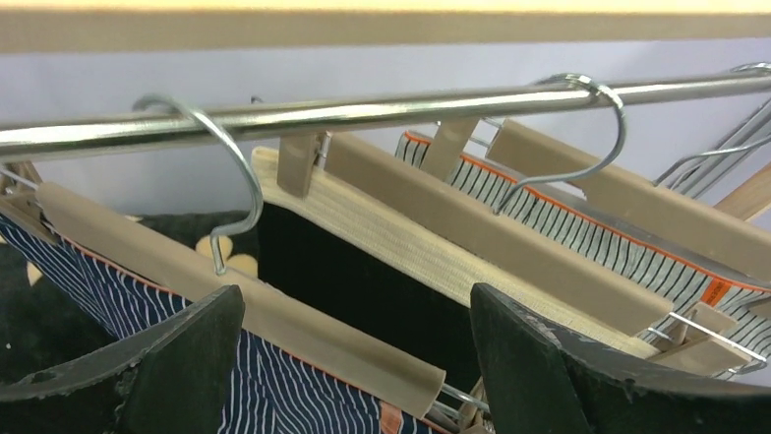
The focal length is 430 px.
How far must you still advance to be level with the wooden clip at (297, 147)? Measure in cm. Still 8.3 centimeters.
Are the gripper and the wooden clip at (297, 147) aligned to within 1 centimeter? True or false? false
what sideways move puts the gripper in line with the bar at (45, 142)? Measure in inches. Just about 3.0 inches left.
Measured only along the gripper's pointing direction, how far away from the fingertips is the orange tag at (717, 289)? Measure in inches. 2.5 inches from the fingertips.
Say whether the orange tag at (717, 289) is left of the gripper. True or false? false
